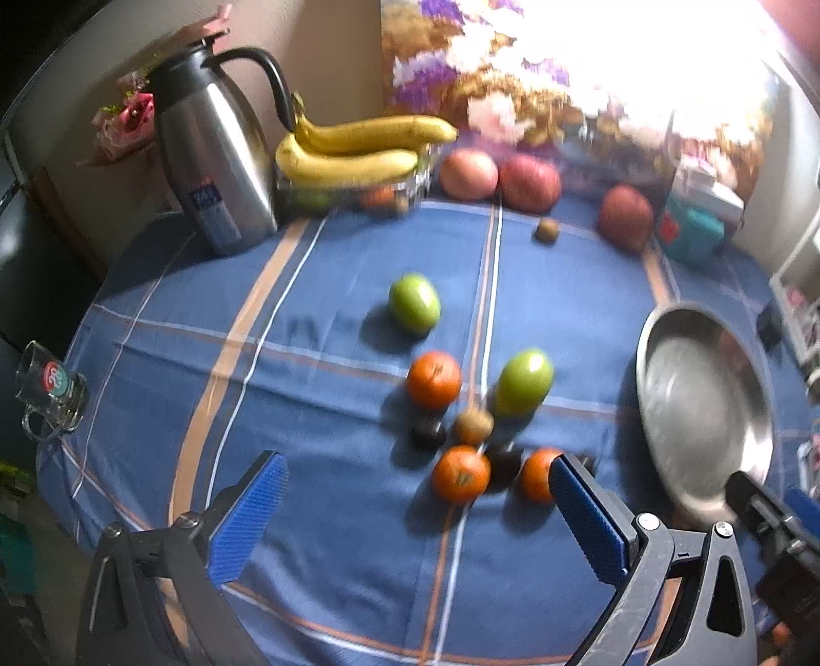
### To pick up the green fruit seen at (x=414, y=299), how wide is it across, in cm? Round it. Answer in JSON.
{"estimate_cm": 4}

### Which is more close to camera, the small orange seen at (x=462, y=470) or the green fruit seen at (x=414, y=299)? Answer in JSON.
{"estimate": "small orange"}

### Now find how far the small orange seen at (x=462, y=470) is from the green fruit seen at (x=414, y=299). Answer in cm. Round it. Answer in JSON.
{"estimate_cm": 13}

